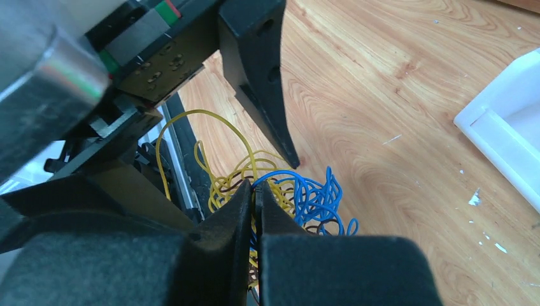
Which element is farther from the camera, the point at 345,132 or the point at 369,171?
the point at 345,132

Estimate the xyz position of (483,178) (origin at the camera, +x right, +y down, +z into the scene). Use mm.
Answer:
(199, 25, 250)

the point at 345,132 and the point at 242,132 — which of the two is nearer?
the point at 345,132

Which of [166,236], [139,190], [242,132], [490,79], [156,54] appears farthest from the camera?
[242,132]

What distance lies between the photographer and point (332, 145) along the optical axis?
0.33 metres

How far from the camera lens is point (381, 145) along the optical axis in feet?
0.99

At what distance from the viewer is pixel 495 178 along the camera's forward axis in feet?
0.81

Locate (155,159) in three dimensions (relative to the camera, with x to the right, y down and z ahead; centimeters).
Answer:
(-17.2, 1.3, 42.1)

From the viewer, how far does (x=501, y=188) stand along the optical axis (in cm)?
24.2

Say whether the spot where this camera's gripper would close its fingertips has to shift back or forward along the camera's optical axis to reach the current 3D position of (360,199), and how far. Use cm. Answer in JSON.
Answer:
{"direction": "forward", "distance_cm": 13.8}

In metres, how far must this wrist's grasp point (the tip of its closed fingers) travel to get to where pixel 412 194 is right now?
0.19

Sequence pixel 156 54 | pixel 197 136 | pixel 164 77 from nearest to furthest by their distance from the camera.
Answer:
pixel 156 54
pixel 164 77
pixel 197 136

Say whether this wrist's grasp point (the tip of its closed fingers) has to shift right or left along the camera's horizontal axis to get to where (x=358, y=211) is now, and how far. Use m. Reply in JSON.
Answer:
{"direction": "right", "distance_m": 0.100}

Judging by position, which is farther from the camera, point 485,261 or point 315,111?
point 315,111

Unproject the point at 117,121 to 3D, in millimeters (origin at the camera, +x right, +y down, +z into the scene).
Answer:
(-70, -14, 127)

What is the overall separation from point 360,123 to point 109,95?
0.27 m

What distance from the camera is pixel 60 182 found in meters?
0.11

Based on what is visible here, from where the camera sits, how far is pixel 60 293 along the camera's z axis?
0.03 metres

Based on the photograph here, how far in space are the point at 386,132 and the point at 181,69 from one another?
0.26 m

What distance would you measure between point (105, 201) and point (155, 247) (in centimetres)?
10.6

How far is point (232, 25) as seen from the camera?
0.09 m

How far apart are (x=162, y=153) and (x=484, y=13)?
470 mm

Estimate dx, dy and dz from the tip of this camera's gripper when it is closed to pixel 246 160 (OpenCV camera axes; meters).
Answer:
(-0.023, -0.007, 0.218)

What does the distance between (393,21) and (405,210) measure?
0.26 metres

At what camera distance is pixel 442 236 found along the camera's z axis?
243 mm

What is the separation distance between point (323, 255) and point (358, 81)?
0.35 meters

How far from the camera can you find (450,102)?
0.29 meters
